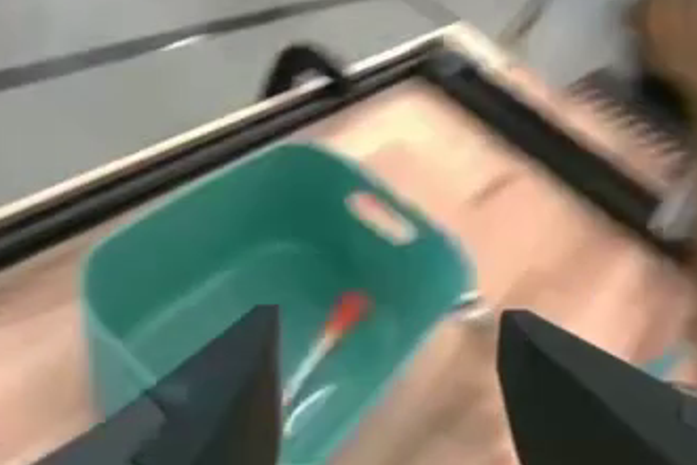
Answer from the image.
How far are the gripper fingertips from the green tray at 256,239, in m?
0.331 meters
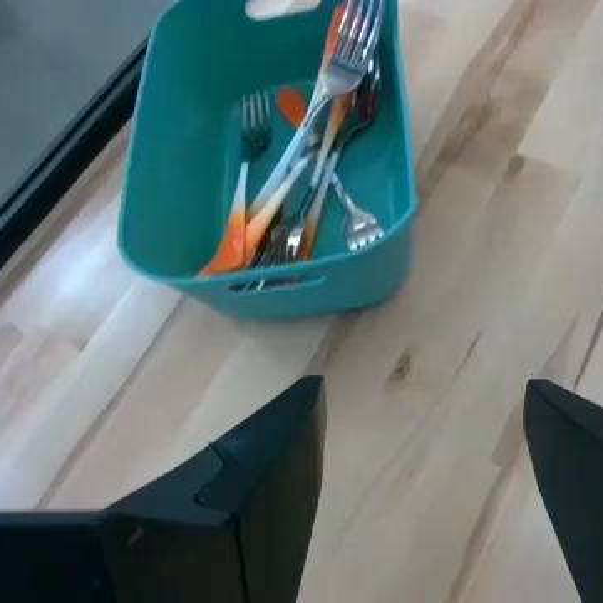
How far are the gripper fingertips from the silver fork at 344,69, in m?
0.267 meters
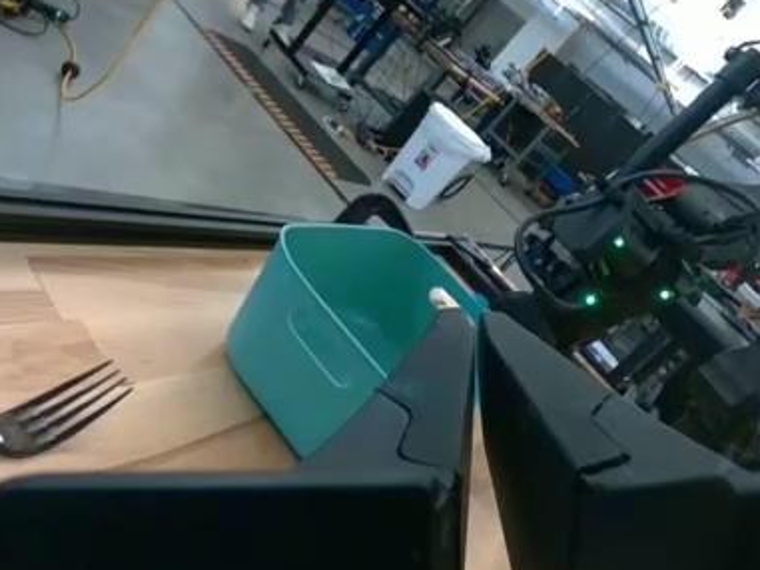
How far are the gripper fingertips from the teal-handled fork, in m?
0.224 meters
